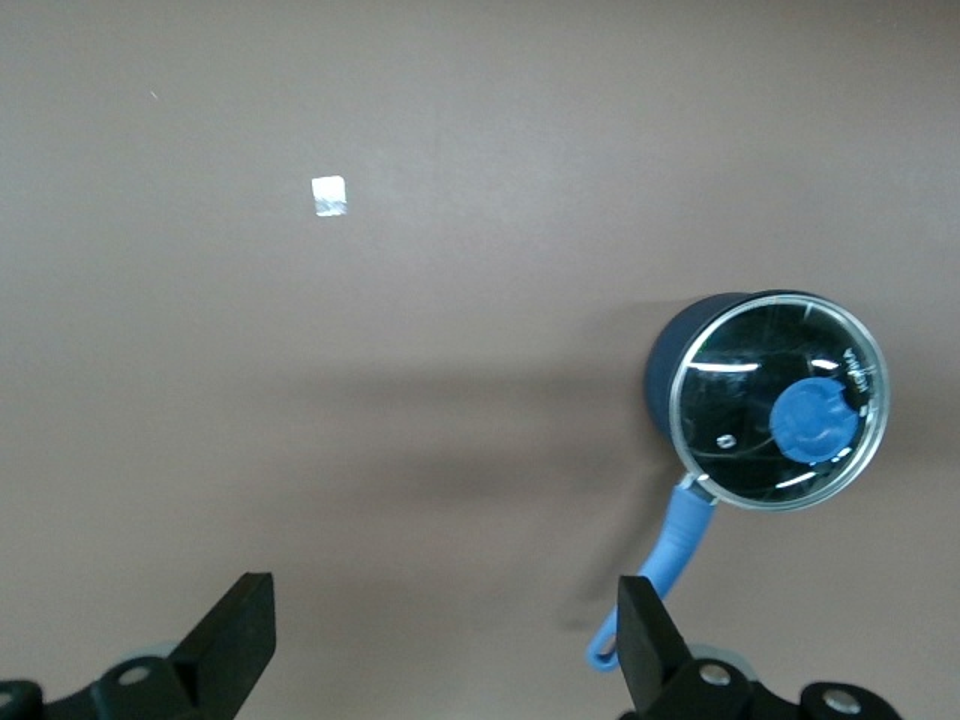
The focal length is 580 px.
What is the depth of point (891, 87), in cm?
49.1
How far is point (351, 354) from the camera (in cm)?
51.2
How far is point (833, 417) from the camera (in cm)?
40.2
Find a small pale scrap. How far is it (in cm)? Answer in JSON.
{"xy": [329, 197], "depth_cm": 48.9}
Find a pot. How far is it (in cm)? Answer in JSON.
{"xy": [668, 399], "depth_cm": 44.7}
